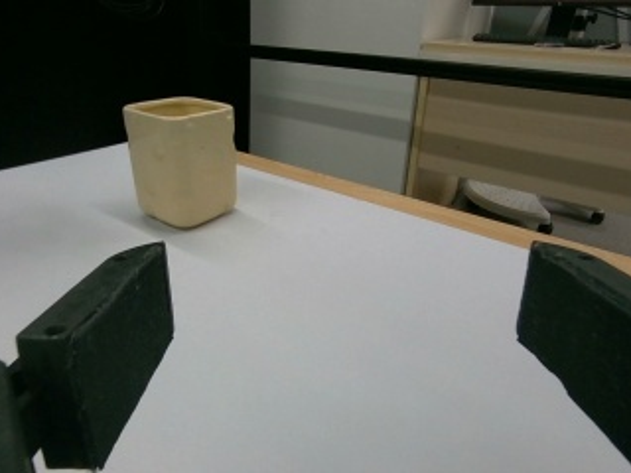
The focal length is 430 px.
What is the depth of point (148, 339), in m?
0.09
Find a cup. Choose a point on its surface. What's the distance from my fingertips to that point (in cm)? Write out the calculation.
Where the fingertips would meet: at (342, 269), depth ≈ 11.2 cm
Cup: at (182, 158), depth ≈ 37.9 cm
Forward = object depth - fingertip depth = 37.9 - 11.2 = 26.7 cm
Right of the fingertips ≈ -12.0 cm
Down from the fingertips ≈ -7.8 cm
Total distance = sqrt(forward^2 + right^2 + down^2) = sqrt(26.7^2 + (-12.0)^2 + (-7.8)^2) = 30.3 cm
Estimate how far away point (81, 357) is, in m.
0.06
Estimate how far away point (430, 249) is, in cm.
40.2
